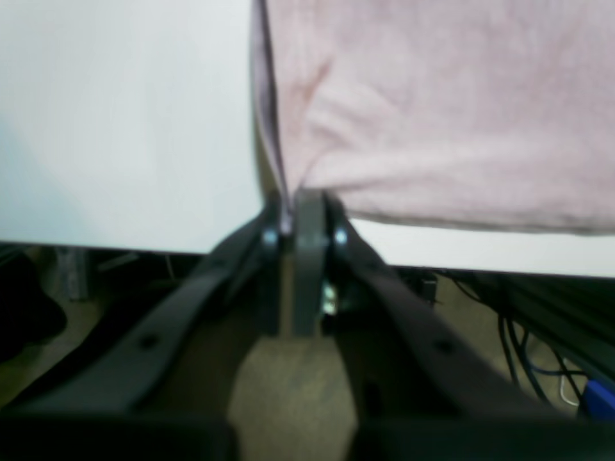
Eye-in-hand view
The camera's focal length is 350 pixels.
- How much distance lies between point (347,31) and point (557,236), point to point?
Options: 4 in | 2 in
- 4 in
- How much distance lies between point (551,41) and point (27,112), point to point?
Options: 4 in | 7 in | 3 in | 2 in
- 7 in
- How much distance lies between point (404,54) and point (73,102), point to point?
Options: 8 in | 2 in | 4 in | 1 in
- 4 in
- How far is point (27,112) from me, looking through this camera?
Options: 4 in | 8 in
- 4 in
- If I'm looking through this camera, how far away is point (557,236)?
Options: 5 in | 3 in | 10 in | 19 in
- 5 in
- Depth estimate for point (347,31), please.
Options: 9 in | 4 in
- 4 in
